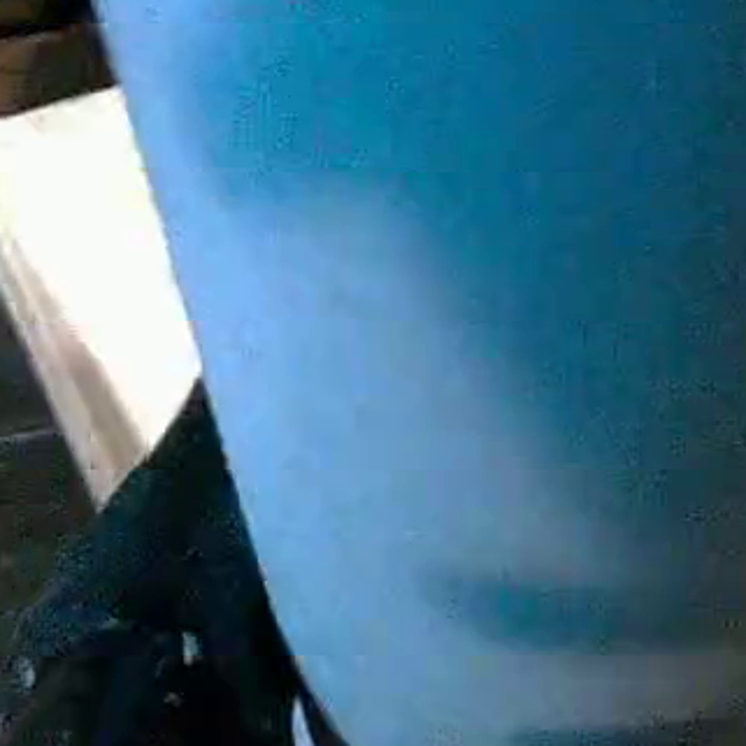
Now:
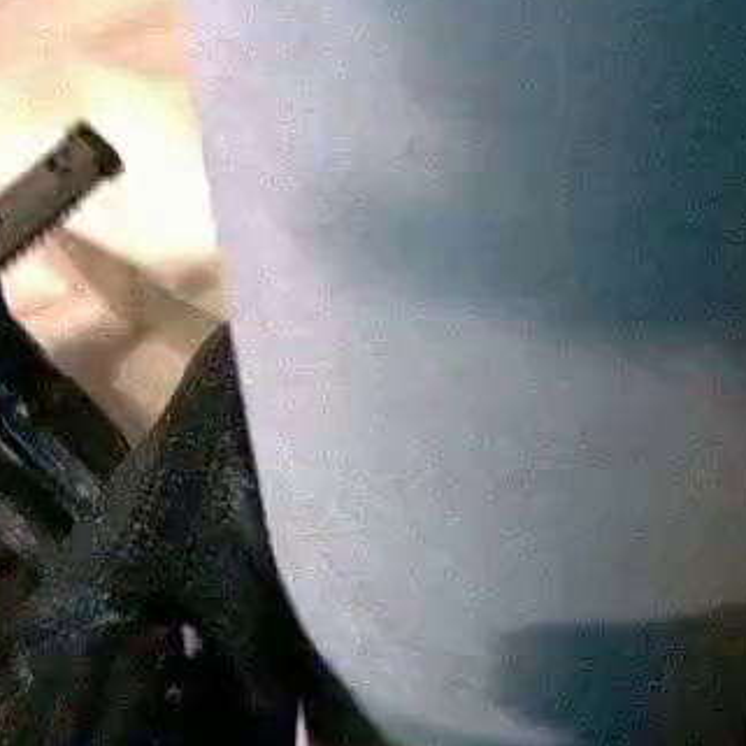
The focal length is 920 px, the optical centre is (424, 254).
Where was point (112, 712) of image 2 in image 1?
on the gripper
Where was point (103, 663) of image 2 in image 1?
on the gripper
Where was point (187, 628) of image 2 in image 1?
on the gripper
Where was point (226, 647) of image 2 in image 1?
on the gripper
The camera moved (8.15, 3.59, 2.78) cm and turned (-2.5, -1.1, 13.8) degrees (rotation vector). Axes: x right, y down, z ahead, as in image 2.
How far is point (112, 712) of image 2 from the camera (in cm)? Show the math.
Same point in image 1: it moves with the camera, so can't triangulate
Depth ≈ 5.9 cm
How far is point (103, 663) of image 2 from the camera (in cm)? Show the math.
Same point in image 1: it moves with the camera, so can't triangulate
Depth ≈ 6.1 cm
